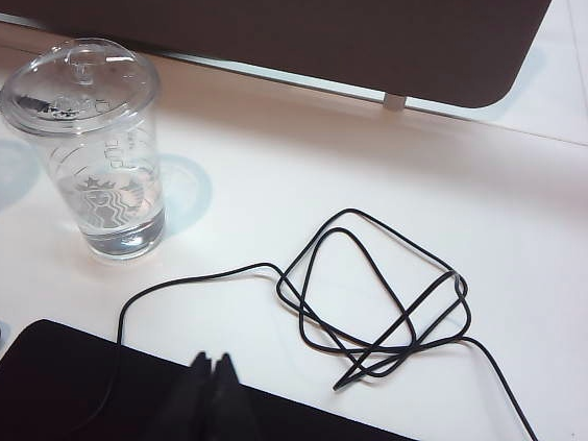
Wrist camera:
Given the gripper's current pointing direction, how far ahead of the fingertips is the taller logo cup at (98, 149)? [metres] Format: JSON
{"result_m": 0.193}
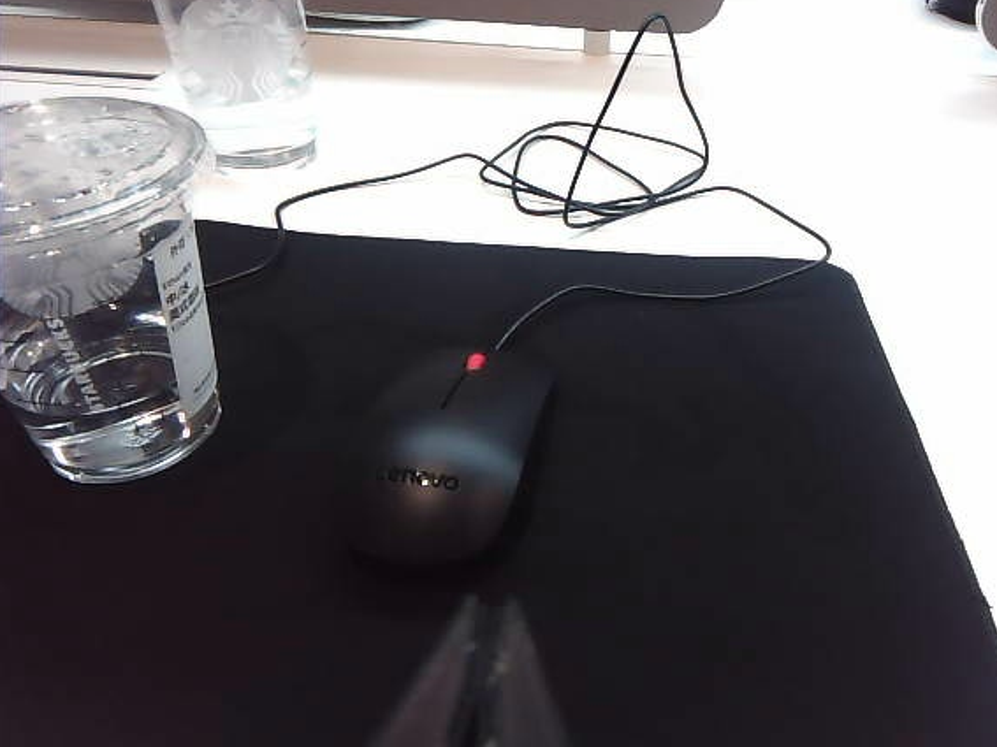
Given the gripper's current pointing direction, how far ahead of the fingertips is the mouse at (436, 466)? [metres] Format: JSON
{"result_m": 0.123}
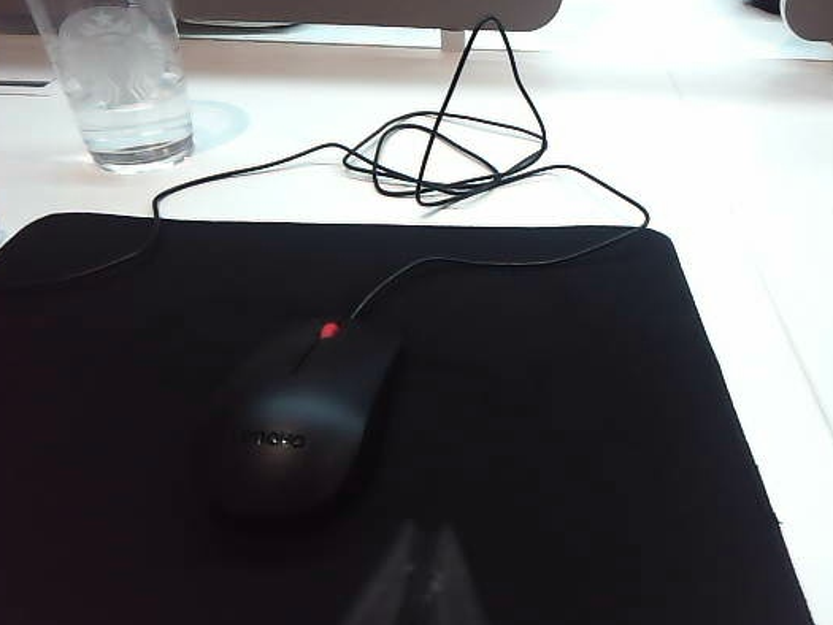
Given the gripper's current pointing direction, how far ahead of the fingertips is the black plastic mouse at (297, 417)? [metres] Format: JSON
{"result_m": 0.123}
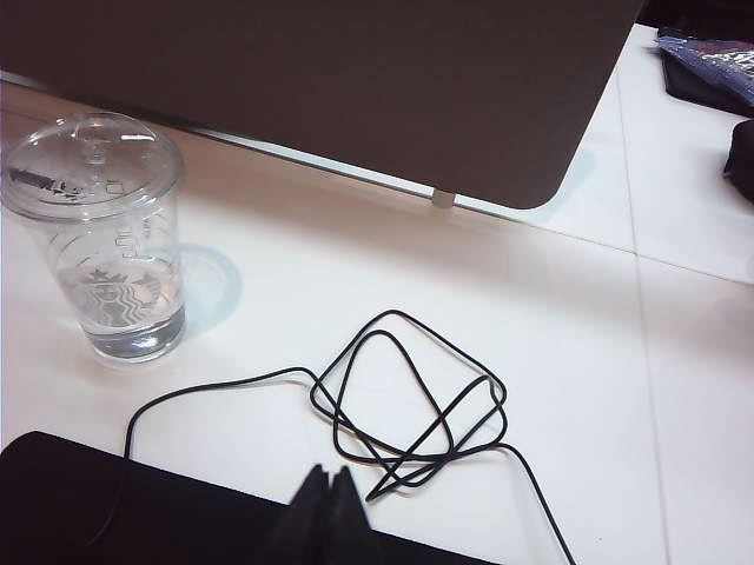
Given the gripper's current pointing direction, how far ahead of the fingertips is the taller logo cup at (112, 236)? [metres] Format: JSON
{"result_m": 0.193}
